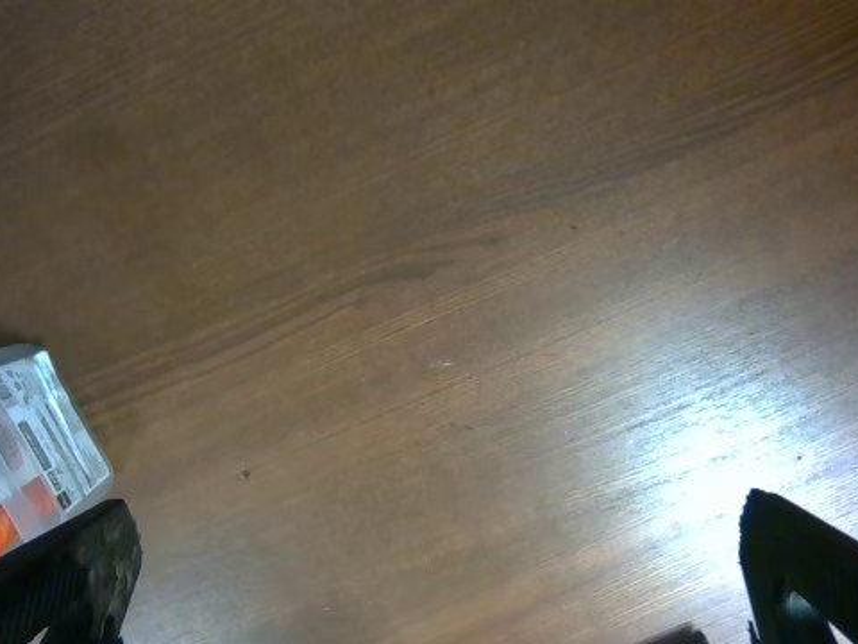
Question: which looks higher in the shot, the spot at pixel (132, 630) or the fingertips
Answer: the fingertips

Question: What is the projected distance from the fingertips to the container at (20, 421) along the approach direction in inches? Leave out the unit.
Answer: 7.8

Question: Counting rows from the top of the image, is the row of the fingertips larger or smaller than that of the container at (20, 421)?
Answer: larger

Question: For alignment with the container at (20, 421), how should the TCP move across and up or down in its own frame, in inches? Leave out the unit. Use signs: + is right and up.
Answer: -8.9, -4.6

